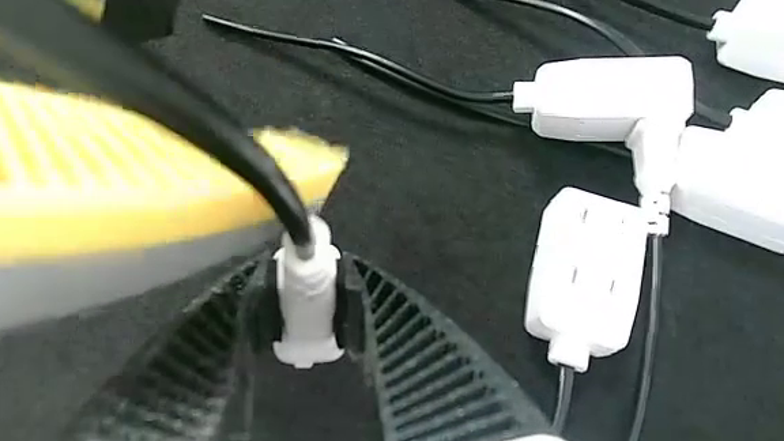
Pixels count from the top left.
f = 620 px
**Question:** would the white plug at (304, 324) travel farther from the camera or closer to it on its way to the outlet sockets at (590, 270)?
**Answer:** farther

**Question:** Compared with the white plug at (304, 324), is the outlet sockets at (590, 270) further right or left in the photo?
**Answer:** right

